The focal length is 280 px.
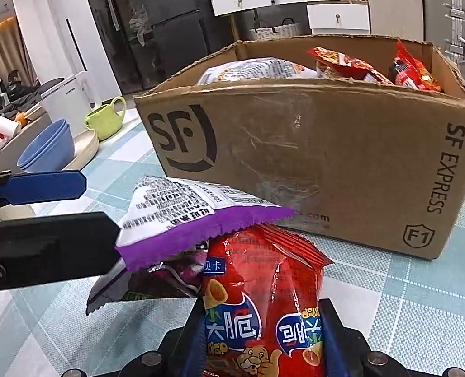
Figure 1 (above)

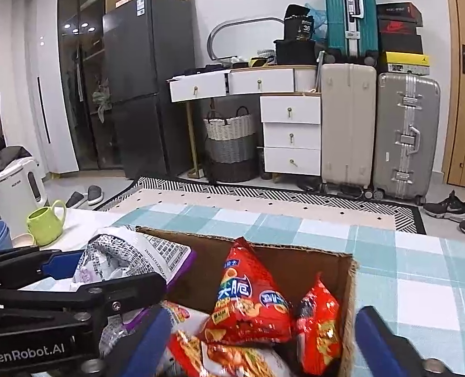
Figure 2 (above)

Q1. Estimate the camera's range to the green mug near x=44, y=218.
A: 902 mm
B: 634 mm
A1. B

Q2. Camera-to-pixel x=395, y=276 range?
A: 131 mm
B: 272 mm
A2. B

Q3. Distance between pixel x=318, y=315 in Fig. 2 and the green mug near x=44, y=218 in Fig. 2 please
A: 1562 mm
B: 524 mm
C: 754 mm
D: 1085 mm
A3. C

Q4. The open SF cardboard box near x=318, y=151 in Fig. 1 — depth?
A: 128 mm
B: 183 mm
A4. A

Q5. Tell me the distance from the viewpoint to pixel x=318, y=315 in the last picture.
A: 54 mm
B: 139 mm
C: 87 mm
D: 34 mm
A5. B

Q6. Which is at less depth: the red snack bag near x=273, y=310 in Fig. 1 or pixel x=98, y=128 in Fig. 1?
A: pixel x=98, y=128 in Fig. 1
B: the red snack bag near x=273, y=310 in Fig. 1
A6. B

